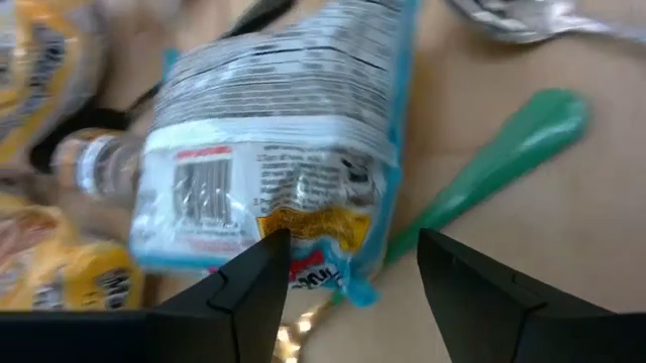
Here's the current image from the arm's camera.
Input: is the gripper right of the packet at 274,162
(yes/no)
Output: yes
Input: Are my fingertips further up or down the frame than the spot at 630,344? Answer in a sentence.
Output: In the frame, the fingertips appear further up.
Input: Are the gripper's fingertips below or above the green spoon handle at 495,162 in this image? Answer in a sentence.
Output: In the image, the gripper's fingertips are below the green spoon handle at 495,162.
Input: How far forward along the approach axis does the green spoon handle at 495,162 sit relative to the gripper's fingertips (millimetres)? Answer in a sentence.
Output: Moving straight along its axis, the tool tip reaches the level of the green spoon handle at 495,162 after 17 millimetres.
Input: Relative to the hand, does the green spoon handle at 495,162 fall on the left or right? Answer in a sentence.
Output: Relative to the end effector, the green spoon handle at 495,162 falls on the right.
